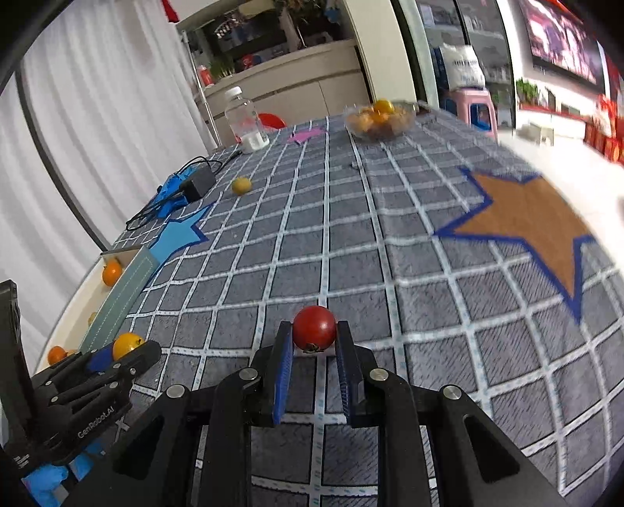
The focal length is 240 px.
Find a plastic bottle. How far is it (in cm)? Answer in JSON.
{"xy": [241, 115], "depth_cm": 42.6}
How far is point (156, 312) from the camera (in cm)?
20.0
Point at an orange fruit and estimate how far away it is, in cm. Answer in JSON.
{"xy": [126, 342], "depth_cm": 14.5}
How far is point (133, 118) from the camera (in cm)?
78.0
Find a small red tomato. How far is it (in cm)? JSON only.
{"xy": [315, 323], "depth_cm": 11.0}
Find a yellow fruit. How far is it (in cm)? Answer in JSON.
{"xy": [241, 185], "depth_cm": 31.0}
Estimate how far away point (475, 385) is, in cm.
8.9
